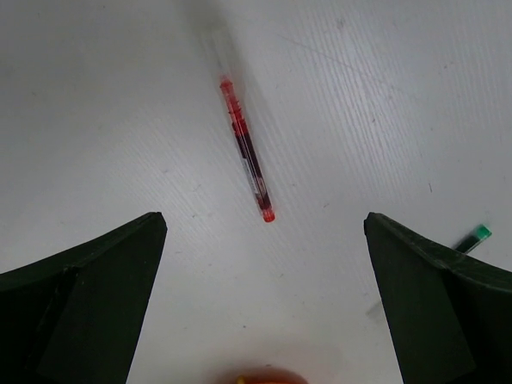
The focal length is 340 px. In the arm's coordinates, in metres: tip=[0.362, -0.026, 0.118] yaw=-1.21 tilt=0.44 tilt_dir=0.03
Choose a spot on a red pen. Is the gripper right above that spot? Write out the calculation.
Red pen: pixel (249, 159)
Spot straight below the gripper: (248, 142)
Gap right in the picture ≈ 0.000 m
Gap up in the picture ≈ -0.013 m
Picture right, in the arm's axes = (cos(yaw), sin(yaw)) = (cos(-1.21), sin(-1.21)) = (0.353, -0.936)
Picture up, in the arm's axes = (-sin(yaw), cos(yaw)) = (0.936, 0.353)
Move = gap right × picture right + gap up × picture up = 0.000 × (0.353, -0.936) + (-0.013) × (0.936, 0.353) = (-0.012, -0.005) m
New position = tip + move = (0.362, -0.026) + (-0.012, -0.005) = (0.350, -0.031) m
Length of the move = √((-0.012)² + (-0.005)²) = 0.013 m
Lined up (within 0.02 m)? 0.013 < 0.02, so yes
